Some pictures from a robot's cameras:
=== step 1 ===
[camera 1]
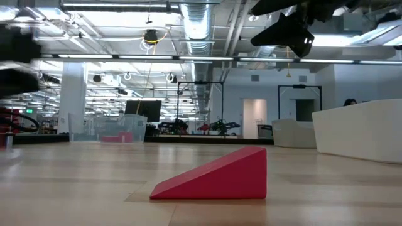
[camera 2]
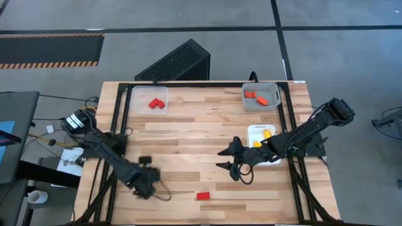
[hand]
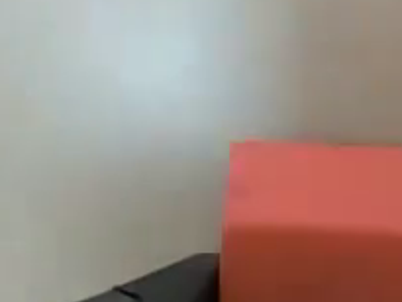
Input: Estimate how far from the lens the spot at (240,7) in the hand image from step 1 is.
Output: ~12.7 centimetres
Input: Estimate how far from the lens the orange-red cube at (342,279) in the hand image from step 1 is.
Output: ~8.1 centimetres
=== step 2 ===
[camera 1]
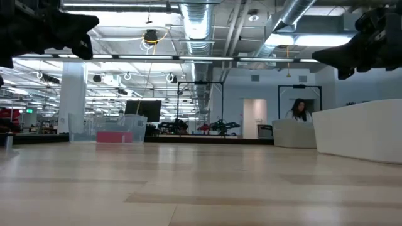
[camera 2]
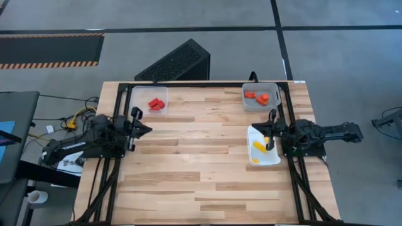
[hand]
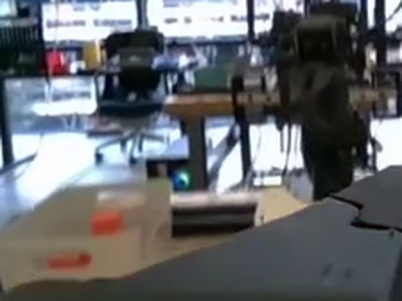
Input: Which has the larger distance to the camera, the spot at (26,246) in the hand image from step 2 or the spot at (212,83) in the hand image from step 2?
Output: The spot at (212,83) in the hand image from step 2
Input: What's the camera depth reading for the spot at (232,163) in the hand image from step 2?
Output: ~338.1 centimetres
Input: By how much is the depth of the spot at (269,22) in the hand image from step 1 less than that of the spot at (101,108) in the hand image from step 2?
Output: 433.7 centimetres
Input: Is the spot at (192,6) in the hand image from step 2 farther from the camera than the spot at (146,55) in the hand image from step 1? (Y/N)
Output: Y
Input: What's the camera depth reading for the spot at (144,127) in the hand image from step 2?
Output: ~438.8 centimetres
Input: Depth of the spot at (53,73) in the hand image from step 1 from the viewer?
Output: ~13.5 centimetres
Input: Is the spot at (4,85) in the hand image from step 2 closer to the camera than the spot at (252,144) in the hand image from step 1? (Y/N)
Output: N
